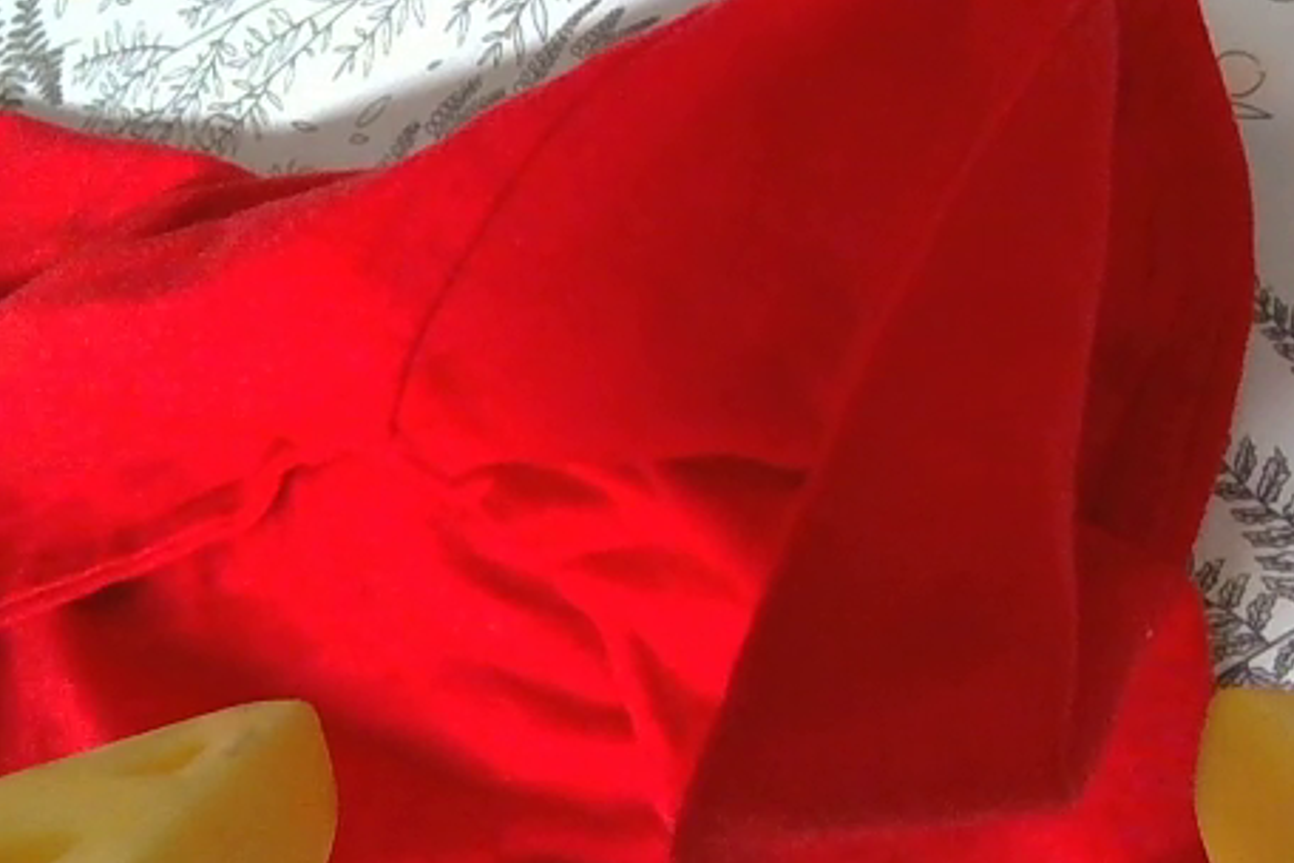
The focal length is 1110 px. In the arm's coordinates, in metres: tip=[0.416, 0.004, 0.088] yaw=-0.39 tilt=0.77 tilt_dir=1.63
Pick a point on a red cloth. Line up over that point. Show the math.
Red cloth: pixel (696, 461)
Where the gripper would land: (959, 685)
Gap right in the picture ≈ -0.033 m
Gap up in the picture ≈ 0.032 m
Picture right, in the arm's axes = (cos(yaw), sin(yaw)) = (cos(-0.39), sin(-0.39)) = (0.925, -0.380)
Picture up, in the arm's axes = (-sin(yaw), cos(yaw)) = (0.380, 0.925)
Move = gap right · picture right + gap up · picture up = -0.033 · (0.925, -0.380) + 0.032 · (0.380, 0.925) = (-0.018, 0.042) m
Target = tip + move = (0.416, 0.004) + (-0.018, 0.042) = (0.398, 0.046) m
Distance to move = √((-0.018)² + 0.042²) = 0.046 m
Lined up to begin with (within 0.02 m)? 0.046 ≥ 0.02, so no
